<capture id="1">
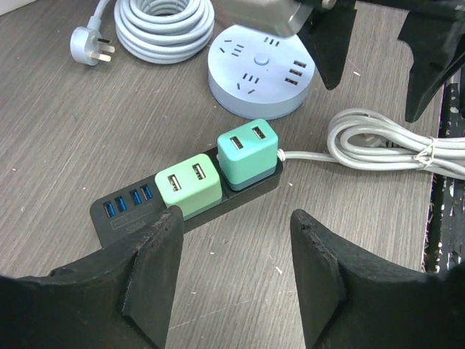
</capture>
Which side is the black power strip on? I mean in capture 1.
Left

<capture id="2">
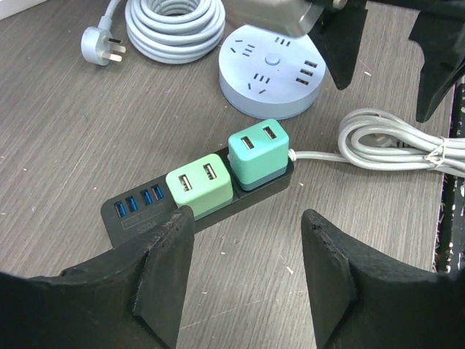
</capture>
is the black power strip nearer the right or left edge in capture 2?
Left

